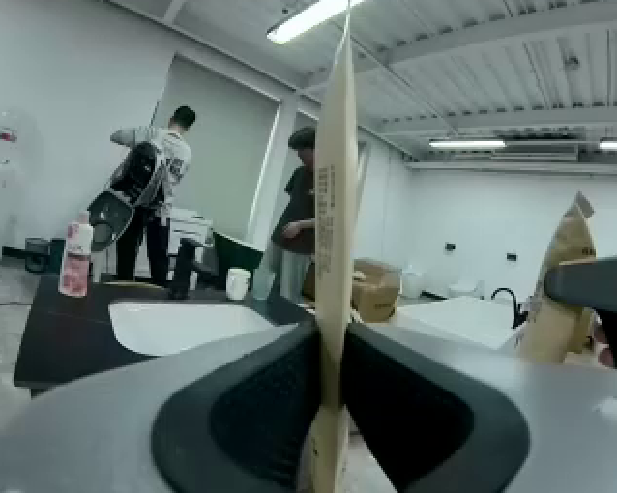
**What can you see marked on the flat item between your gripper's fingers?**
It has small lines of dark printed text on it.

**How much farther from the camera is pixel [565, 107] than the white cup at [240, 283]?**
1.45 meters

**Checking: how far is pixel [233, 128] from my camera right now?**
3.52 meters

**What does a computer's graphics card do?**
It produces the images that are shown on the computer's screen.

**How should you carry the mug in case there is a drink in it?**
Keep it upright and move slowly.

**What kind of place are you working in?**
It is an indoor room with white walls, bright strip lights and an exposed ceiling.

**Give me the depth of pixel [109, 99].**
2.50 meters

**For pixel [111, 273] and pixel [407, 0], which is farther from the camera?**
pixel [111, 273]

